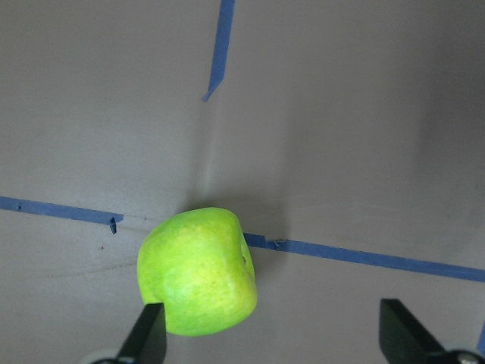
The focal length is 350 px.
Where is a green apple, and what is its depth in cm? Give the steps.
Location: (195, 268)
Opposite edges: (180, 213), (210, 333)
Size in the image = √((210 - 180)² + (333 - 213)²) = 124 px
Physical size ≈ 7.6 cm
Depth = focal length × physical size / size in the image = 350 × 7.6 / 124 = 21.5 cm
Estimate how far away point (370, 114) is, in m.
0.260
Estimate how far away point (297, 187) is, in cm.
26.7
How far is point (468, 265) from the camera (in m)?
0.273
